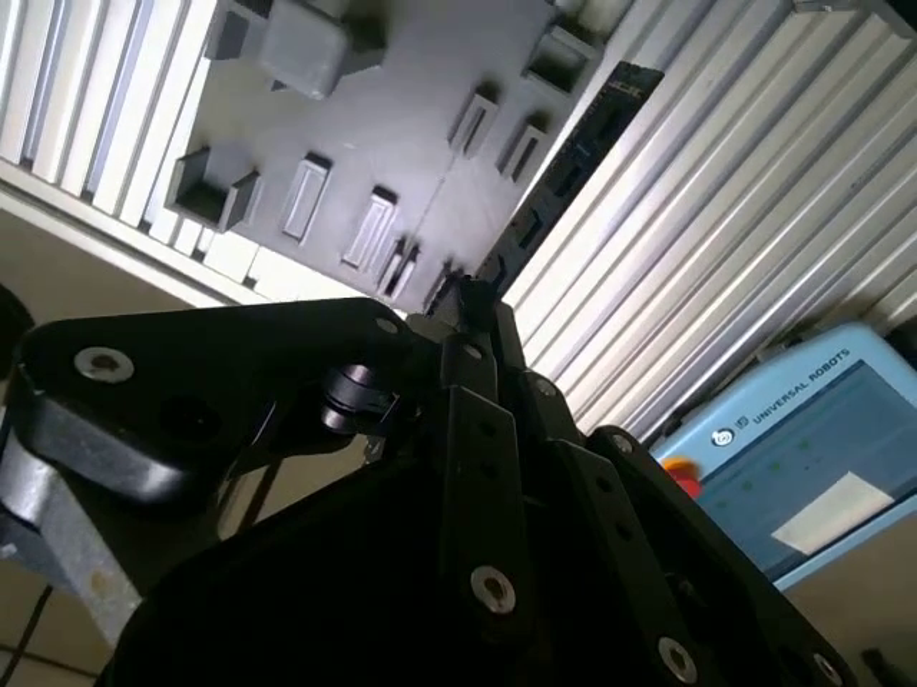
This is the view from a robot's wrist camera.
Looking at the blue teach pendant and the plate, the one further back is the blue teach pendant.
The estimated length of the ram is 6.6 cm.
